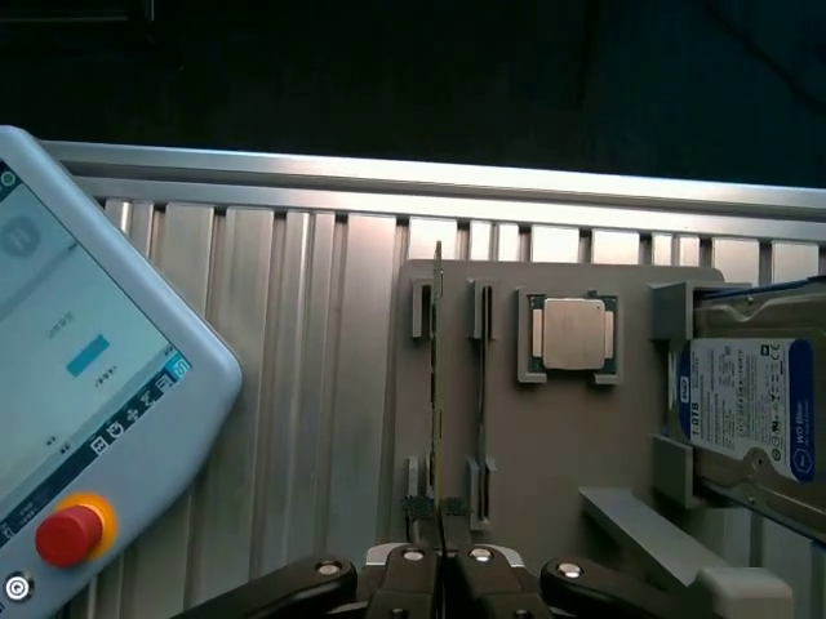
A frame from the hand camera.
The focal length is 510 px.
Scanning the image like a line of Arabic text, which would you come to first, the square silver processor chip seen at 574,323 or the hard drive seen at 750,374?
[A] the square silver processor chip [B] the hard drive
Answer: B
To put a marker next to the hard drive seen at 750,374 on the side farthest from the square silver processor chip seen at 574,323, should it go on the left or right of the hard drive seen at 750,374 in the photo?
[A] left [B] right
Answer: B
